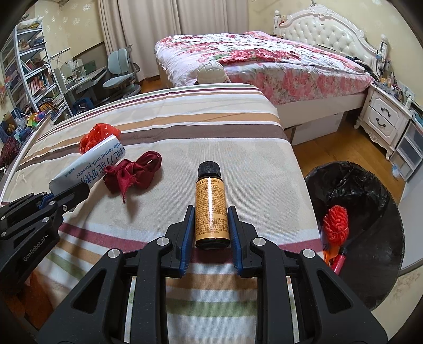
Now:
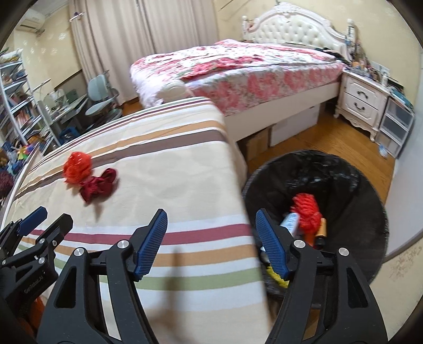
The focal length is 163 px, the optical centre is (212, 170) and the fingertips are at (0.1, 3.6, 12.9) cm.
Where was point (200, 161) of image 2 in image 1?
[271, 160]
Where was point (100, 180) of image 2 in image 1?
[139, 168]
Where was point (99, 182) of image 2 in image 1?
[137, 169]
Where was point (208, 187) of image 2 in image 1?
[285, 194]
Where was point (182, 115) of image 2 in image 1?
[235, 101]
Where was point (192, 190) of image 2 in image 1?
[267, 195]
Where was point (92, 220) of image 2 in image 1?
[123, 219]
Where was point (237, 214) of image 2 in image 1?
[314, 228]
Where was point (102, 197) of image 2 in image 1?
[137, 189]
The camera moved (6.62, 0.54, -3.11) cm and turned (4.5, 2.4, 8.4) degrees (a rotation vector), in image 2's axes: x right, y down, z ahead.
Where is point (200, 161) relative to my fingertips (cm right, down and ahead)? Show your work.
In image 1: (271, 160)
Lens distortion: small
Without the rotation = (271, 160) rotated by (-4.5, -2.4, -8.4) degrees = (262, 165)
Parallax in x = 262 - 200 = 62 px
Pixels from centre = 262 - 212 = 50 px
Depth = (focal length · move right - pixels from centre · move ahead) / parallax = (163 · 6.62 - 50 · (-3.11)) / 62 = (1079.06 - (-155.5)) / 62 = 1234.56 / 62 = 19.9 cm
Right of the camera = (x - centre x) · depth / focal length = (200 - 212) · 19.9 / 163 = -1.5 cm
Down from the camera = (y - centre y) · depth / focal length = (161 - 170) · 19.9 / 163 = -1.1 cm
Offset = (right, down, depth) - fingertips = (-1.5, -1.1, 19.9) - (0.1, 3.6, 12.9) = (-1.6, -4.7, 7.0) cm
Is that point where the fingertips would close? no
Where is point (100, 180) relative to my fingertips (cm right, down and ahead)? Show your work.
In image 1: (139, 168)
Lens distortion: too large to triangulate
Depth by eye ≈ 16.8 cm
Right of the camera ≈ -13.9 cm
Down from the camera ≈ 1.2 cm
Offset = (right, down, depth) - fingertips = (-13.9, 1.2, 16.8) - (0.1, 3.6, 12.9) = (-14.0, -2.4, 3.9) cm
Is that point where the fingertips would close? no
